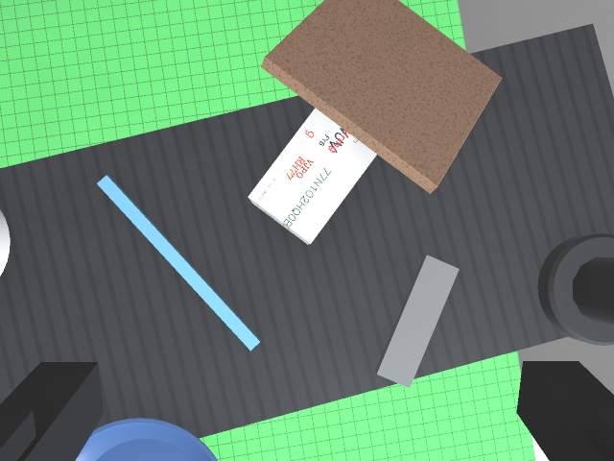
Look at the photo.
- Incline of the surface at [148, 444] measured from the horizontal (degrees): 0
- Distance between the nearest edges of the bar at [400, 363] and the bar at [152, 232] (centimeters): 10
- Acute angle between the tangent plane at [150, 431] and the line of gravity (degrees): 62
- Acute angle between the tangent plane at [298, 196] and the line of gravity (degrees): 90
